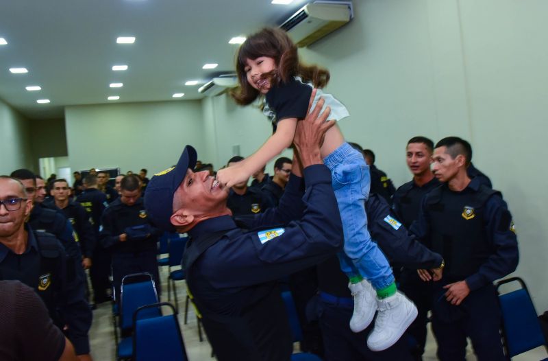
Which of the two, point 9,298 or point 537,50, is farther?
point 537,50

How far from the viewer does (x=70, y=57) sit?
8961 millimetres

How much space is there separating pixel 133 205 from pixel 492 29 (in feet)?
14.0

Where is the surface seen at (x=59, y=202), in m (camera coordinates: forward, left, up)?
(5.24, 2.62, -0.26)

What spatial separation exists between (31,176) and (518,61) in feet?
15.5

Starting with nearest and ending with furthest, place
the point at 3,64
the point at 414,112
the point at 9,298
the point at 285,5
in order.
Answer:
the point at 9,298 → the point at 414,112 → the point at 285,5 → the point at 3,64

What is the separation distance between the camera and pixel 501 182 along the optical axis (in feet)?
14.4

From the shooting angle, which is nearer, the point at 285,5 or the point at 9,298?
the point at 9,298

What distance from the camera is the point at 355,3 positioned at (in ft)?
21.8

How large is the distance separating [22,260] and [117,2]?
517 cm

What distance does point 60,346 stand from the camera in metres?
1.26

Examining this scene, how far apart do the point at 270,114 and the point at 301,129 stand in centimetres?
38

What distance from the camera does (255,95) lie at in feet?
6.71

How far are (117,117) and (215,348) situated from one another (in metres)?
15.1

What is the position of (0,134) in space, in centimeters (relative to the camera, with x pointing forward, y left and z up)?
(1198, 763, 127)

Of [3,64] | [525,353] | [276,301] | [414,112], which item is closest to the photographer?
[276,301]

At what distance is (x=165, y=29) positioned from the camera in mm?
7598

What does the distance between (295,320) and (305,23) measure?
16.3ft

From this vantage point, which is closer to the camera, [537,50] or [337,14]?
[537,50]

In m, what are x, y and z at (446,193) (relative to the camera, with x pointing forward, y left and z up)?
(2.99, -1.20, -0.09)

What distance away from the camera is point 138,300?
11.8 ft

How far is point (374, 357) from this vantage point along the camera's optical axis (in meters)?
2.01

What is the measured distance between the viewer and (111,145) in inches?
601
